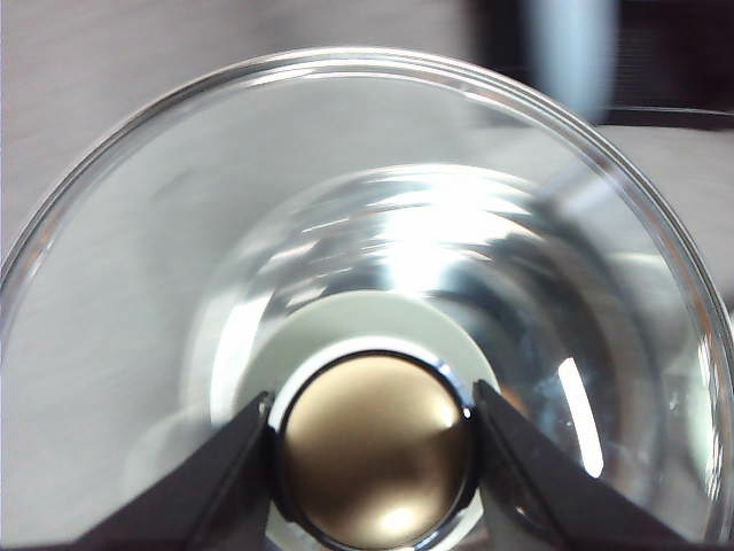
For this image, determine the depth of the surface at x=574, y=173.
189 millimeters.
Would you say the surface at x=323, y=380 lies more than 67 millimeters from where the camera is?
Yes.
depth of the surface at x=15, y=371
381 millimeters.
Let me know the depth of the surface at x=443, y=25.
457 millimeters.
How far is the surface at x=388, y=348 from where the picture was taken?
110 millimeters.
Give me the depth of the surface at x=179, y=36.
442 millimeters.
